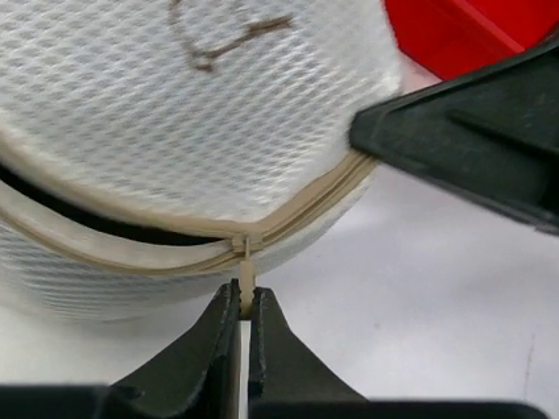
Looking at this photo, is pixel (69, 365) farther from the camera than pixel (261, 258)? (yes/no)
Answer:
yes
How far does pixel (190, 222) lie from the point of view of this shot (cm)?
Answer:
roughly 14.6 cm
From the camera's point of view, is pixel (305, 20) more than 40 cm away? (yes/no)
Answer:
no
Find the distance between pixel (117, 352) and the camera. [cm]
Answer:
roughly 27.1 cm
